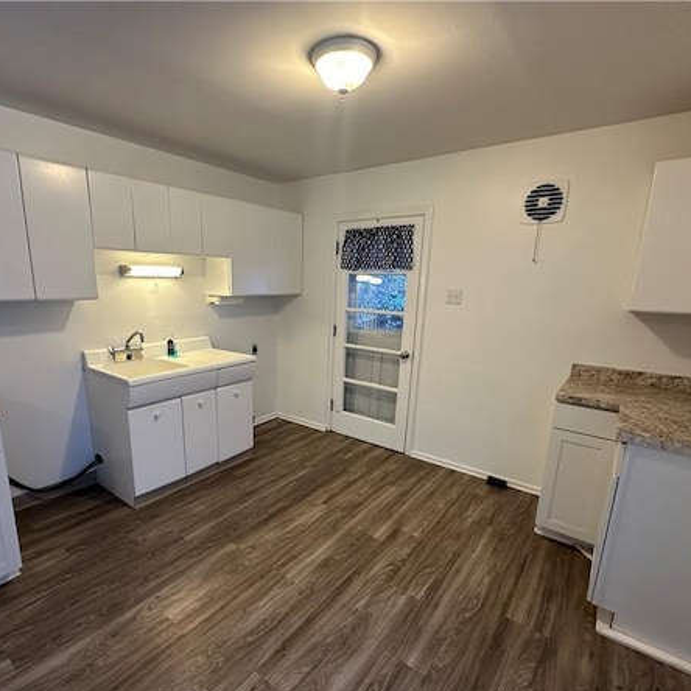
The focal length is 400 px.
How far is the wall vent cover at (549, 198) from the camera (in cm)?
262.9
